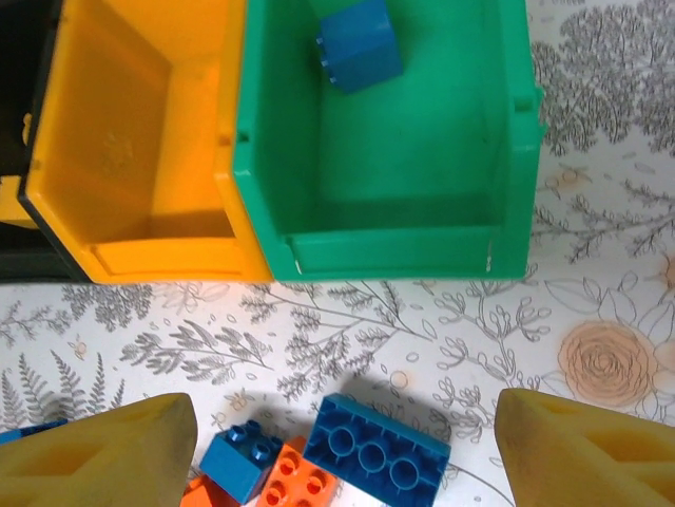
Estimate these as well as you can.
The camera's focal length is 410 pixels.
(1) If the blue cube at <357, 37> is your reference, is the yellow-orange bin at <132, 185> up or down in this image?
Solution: down
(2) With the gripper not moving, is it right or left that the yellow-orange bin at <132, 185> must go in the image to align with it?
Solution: right
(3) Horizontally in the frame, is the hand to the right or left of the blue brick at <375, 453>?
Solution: left
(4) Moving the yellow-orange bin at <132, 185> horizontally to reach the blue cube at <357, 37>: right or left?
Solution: right
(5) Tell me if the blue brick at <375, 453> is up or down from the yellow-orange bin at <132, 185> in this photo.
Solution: down
